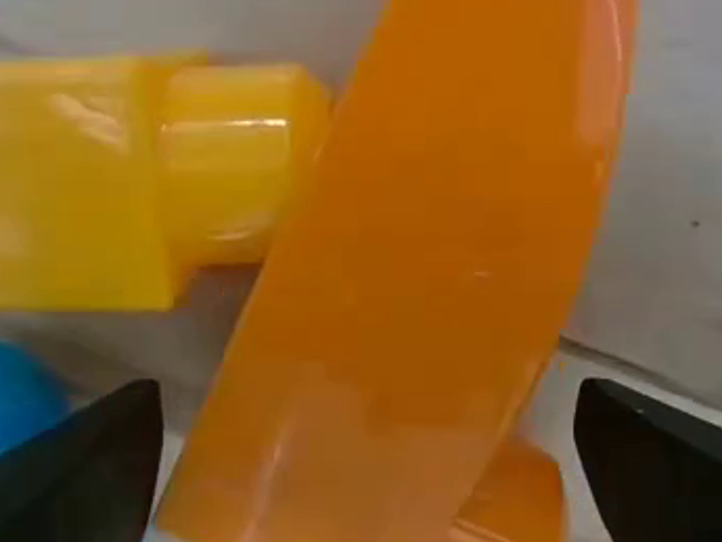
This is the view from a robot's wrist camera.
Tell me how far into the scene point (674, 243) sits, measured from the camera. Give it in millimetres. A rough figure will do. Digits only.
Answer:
112
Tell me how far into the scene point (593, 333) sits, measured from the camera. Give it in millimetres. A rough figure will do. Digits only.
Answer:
118
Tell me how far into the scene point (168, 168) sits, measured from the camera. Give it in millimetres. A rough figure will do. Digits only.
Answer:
84
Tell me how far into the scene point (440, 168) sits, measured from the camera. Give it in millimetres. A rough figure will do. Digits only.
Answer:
79
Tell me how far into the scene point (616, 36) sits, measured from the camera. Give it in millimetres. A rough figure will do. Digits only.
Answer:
75
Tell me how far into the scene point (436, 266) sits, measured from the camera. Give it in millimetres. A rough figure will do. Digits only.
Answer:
82
